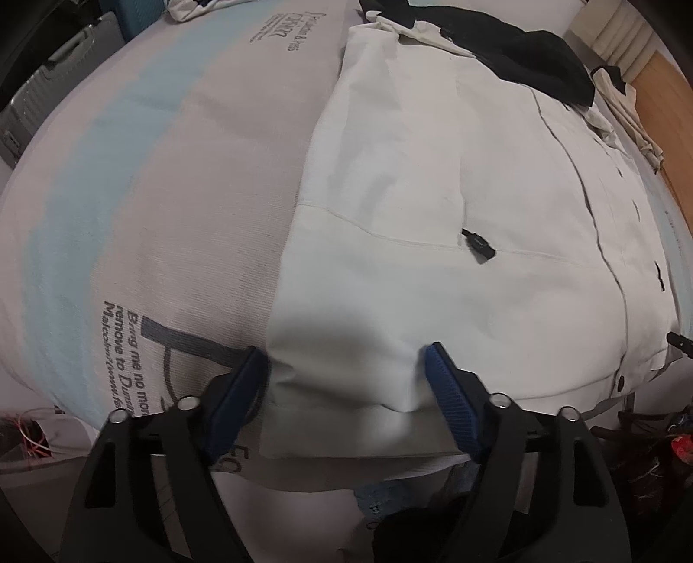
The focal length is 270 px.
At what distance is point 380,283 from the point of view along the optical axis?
0.359 ft

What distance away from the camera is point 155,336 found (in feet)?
0.331

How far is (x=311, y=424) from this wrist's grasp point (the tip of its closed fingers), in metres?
0.040

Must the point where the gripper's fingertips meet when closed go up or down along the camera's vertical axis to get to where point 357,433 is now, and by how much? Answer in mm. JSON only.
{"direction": "down", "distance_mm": 27}

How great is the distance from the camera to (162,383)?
97 millimetres

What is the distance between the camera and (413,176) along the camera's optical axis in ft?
0.420

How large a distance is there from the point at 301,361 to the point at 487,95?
0.912 feet

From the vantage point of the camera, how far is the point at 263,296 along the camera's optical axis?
0.116 meters

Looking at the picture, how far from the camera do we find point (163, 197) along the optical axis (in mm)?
125

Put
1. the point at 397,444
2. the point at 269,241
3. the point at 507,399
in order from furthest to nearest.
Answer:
the point at 269,241 > the point at 397,444 > the point at 507,399

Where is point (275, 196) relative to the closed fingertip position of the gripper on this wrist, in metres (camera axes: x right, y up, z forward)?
(-0.036, 0.081, 0.001)

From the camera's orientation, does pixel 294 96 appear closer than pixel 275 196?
No

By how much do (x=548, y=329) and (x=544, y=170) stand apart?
0.436ft

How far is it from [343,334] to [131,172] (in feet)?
0.587

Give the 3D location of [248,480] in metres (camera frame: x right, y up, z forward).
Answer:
(-0.048, -0.098, 0.101)

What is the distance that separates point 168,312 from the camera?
4.18 inches

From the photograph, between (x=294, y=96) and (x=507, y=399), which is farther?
(x=294, y=96)

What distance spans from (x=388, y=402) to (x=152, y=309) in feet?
0.381

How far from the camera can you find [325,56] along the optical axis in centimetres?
19.4

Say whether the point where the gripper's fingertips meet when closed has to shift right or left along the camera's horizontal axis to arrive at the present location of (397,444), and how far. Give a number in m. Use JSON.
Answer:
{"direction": "right", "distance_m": 0.023}

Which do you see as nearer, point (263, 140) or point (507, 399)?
point (507, 399)

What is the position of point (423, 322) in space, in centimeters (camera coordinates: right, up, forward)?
(3.4, -1.6, 10.9)

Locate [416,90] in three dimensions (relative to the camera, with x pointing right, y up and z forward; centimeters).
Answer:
(5.5, 14.7, 15.8)

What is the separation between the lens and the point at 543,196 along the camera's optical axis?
143 mm

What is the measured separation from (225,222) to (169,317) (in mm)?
55

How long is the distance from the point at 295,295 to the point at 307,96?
0.520 feet

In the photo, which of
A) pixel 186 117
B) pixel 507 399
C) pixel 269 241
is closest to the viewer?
pixel 507 399
